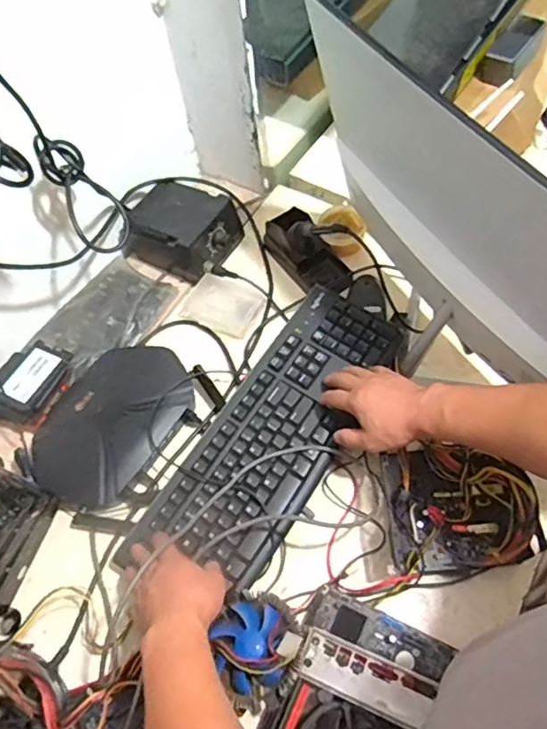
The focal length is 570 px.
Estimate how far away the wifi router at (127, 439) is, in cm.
76.7
